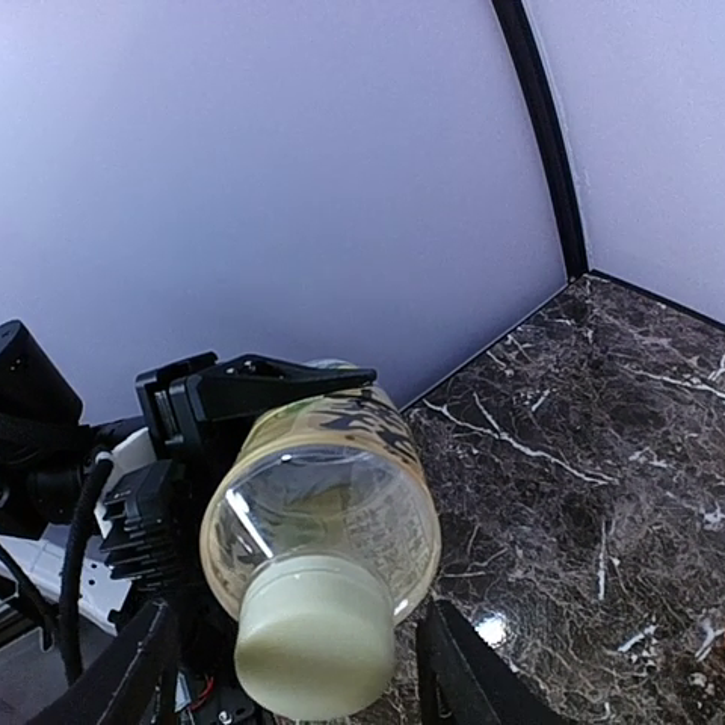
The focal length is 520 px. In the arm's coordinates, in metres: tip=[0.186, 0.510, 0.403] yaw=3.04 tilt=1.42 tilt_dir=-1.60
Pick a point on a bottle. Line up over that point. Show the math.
Bottle: at (319, 508)
Spot straight below the gripper: (300, 626)
Gap right in the picture ~ 0.004 m
Gap up in the picture ~ 0.031 m
Picture right, in the arm's axes = (cos(yaw), sin(yaw)) = (cos(3.04), sin(3.04)) = (-0.995, 0.101)
Picture up, in the arm's axes = (-sin(yaw), cos(yaw)) = (-0.101, -0.995)
Move = gap right * picture right + gap up * picture up = 0.004 * (-0.995, 0.101) + 0.031 * (-0.101, -0.995) = (-0.007, -0.030) m
Goal = tip + move = (0.186, 0.510) + (-0.007, -0.030) = (0.179, 0.480) m
Length of the move = sqrt((-0.007)**2 + (-0.030)**2) = 0.031 m
Lined up before moving (within 0.02 m)? 0.031 >= 0.02, so no
